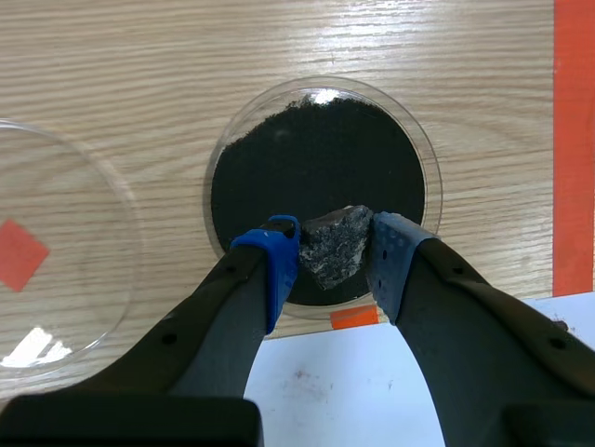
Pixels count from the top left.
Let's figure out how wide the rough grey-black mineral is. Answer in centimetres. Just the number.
2.3
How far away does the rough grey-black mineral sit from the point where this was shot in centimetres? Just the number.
13.2
